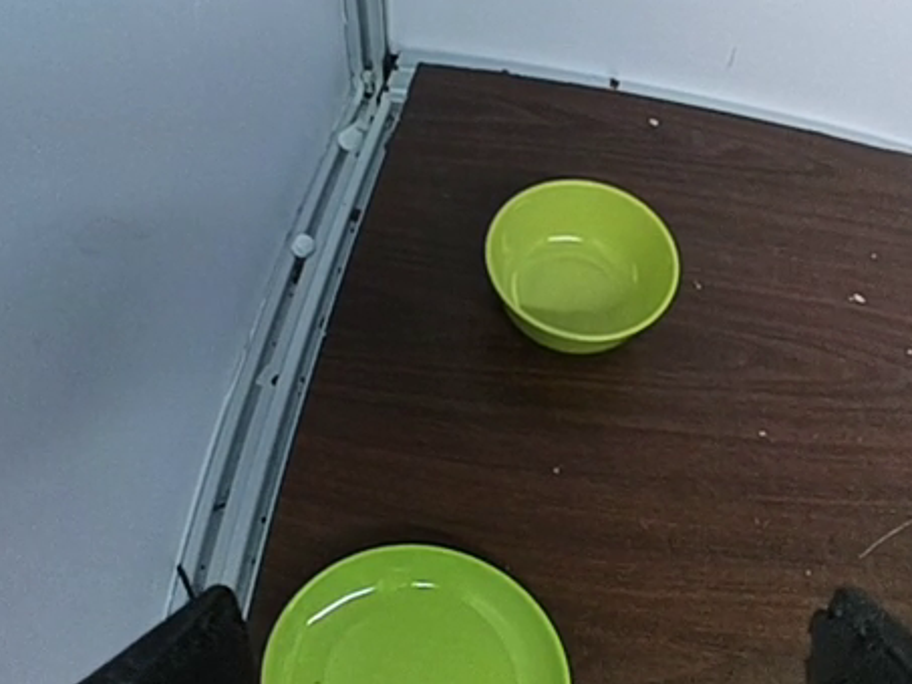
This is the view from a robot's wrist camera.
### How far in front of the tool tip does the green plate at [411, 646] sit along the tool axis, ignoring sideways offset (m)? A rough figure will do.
0.14 metres.

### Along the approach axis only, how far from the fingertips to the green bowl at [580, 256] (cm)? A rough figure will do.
34 centimetres.

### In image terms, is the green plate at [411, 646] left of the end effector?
Yes.

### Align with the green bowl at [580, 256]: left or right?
Right.

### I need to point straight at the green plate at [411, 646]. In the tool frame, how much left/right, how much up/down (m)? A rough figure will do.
Left by 0.06 metres, down by 0.20 metres.

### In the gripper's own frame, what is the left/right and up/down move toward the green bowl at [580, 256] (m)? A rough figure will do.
Right by 0.03 metres, down by 0.07 metres.

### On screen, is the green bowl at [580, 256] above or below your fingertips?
Above.

